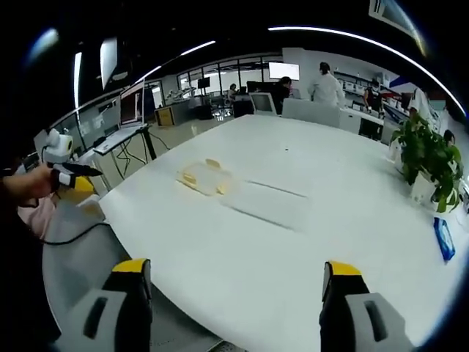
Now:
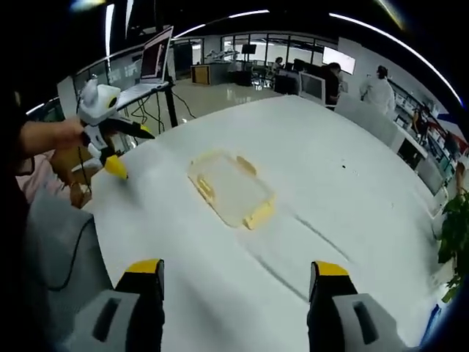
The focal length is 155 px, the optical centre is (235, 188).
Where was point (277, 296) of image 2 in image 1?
[250, 223]
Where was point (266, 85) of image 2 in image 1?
[226, 114]
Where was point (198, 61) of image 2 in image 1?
[160, 104]
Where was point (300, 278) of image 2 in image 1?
[264, 211]
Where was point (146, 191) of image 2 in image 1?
[149, 194]
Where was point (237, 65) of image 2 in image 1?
[196, 101]
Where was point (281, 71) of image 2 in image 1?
[237, 97]
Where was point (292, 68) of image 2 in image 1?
[246, 91]
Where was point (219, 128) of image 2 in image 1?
[191, 150]
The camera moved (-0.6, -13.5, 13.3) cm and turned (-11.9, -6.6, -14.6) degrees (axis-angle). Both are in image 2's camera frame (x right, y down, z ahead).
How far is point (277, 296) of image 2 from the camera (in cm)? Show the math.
In image 1: (250, 223)
Lens distortion: too large to triangulate
Estimated depth ≈ 17.2 cm
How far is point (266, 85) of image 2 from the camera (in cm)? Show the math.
In image 1: (226, 114)
Lens distortion: too large to triangulate
Estimated depth ≈ 414.5 cm
